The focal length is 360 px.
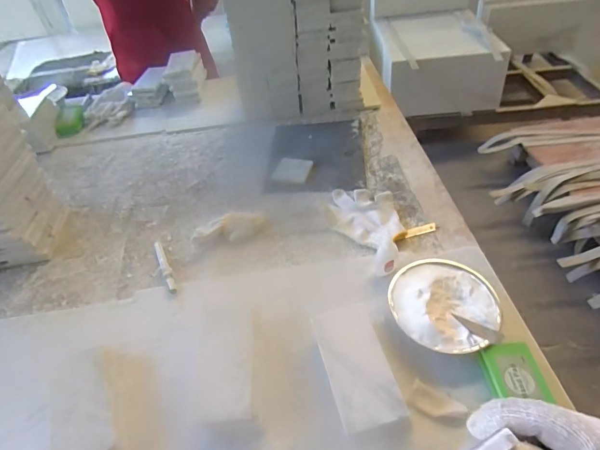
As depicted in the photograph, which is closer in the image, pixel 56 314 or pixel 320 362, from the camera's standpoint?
pixel 320 362

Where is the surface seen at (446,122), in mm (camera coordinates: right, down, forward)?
(859, -597, 2113)

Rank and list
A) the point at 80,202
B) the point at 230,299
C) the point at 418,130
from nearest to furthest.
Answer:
the point at 230,299 < the point at 80,202 < the point at 418,130

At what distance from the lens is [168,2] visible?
1.19 m

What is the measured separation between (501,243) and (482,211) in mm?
193

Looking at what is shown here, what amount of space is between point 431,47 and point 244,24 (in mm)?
1515

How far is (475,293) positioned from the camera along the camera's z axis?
52.6 cm

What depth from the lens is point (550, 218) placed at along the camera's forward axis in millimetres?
1541

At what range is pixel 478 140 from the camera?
84.87 inches

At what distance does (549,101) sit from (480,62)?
558mm

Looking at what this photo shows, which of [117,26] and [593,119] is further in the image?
[593,119]

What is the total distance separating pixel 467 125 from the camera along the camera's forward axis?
2111 mm

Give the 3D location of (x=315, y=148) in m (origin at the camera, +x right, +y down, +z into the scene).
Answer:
(0.039, -0.184, 0.873)

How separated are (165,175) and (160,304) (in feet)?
1.25

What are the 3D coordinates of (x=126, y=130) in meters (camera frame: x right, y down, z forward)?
(-0.494, -0.269, 1.028)

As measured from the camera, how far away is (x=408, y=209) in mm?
727

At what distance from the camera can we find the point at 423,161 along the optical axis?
82.6cm

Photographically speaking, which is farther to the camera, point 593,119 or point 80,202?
point 593,119

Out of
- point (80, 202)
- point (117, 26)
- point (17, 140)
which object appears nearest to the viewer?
point (17, 140)

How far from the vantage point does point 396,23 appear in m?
2.20

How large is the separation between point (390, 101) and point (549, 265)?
122.5 cm

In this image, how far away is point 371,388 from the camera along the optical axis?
426mm

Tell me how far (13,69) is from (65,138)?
175.8 centimetres
